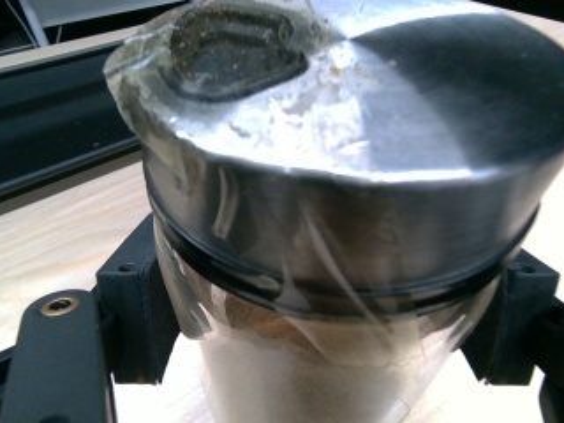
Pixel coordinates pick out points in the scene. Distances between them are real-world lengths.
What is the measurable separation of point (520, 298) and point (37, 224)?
0.769 feet

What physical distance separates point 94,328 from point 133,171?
8.05 inches

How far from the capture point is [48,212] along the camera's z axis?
8.78 inches

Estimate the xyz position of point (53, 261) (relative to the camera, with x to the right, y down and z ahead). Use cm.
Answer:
(-11.9, 2.6, 19.6)

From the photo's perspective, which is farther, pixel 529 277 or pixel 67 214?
pixel 67 214

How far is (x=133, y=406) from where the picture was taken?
0.466 ft

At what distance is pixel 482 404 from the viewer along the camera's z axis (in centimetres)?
14.8

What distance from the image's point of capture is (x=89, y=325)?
6.4 cm

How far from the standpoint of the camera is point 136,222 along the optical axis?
0.216 meters

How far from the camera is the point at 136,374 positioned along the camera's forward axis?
7.7 cm

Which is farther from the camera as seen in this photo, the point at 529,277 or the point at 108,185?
the point at 108,185

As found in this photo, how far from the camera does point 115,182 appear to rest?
24.2cm

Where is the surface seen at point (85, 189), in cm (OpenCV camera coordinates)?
(-12.4, -1.4, 23.8)

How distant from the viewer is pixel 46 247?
203 millimetres

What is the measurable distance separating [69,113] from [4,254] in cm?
13.5

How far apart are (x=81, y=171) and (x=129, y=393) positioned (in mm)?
164

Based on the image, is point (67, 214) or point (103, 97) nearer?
point (67, 214)
